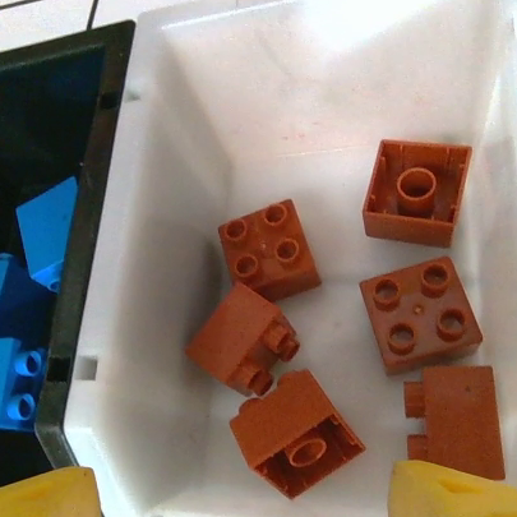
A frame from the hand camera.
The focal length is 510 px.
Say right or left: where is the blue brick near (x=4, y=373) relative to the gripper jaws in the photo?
left

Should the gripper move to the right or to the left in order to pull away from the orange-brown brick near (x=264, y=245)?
left

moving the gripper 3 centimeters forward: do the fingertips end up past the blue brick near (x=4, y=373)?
nope

